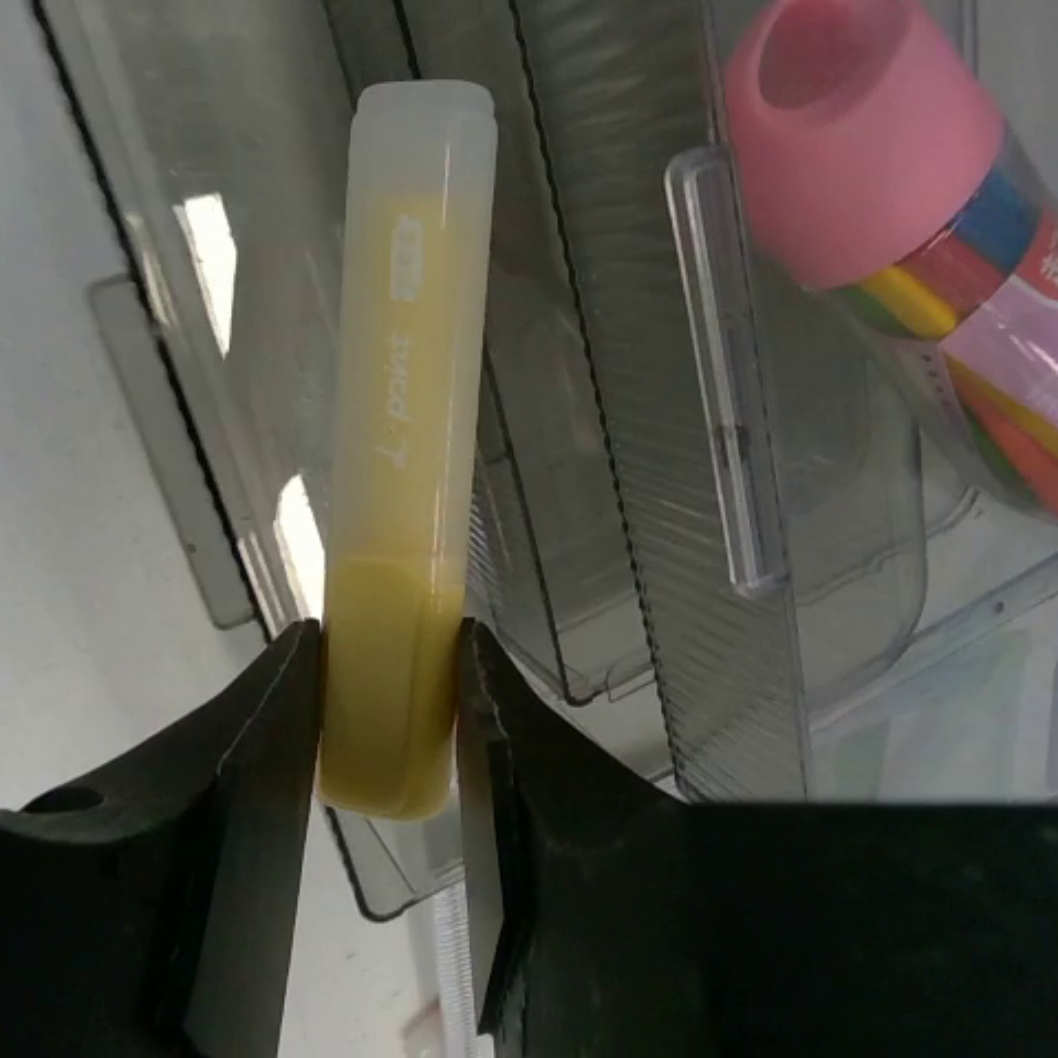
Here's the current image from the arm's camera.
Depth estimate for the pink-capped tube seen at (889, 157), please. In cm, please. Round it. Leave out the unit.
13
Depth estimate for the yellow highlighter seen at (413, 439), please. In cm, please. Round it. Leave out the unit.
13
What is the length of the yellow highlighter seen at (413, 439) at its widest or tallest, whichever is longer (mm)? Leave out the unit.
111
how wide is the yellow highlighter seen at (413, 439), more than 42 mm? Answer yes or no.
No.
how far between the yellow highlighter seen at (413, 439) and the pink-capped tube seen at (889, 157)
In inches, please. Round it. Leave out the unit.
3
